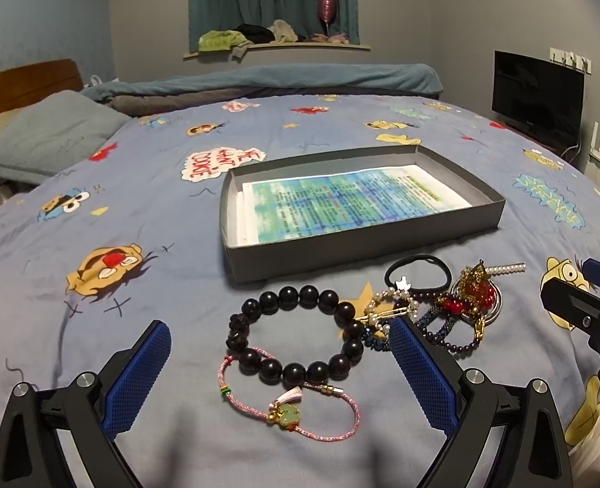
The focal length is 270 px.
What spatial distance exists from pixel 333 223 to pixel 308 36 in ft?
9.350

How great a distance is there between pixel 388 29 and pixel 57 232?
2759 mm

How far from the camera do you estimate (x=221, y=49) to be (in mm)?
1726

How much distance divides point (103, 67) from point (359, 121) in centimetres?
214.4

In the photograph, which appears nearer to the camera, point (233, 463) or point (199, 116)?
point (233, 463)

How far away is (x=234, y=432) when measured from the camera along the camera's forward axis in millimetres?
128

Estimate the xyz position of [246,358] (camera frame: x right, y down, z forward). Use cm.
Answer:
(-3.3, 7.2, 15.8)

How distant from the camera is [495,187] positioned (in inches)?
13.36

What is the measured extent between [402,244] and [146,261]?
0.805 feet

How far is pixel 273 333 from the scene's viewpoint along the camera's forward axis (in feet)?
0.594

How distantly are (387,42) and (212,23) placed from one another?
5.314 ft

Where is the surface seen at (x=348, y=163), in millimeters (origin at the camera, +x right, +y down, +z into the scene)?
(71, -117, 379)

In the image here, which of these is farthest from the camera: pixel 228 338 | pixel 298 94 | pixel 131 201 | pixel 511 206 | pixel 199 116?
pixel 298 94

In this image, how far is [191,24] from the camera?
61.62 inches

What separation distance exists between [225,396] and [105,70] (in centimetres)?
248.2

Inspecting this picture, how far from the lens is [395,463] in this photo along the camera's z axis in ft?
0.364

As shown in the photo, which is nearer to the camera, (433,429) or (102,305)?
(433,429)

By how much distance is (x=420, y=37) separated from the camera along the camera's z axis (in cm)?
185.2

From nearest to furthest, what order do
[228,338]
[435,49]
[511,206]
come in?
1. [228,338]
2. [511,206]
3. [435,49]

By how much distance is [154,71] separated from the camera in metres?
1.744

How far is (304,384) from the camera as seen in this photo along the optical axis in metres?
0.153

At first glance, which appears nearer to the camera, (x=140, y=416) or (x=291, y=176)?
(x=140, y=416)

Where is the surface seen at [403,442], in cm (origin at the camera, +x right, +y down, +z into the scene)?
(6.4, 11.7, 12.1)
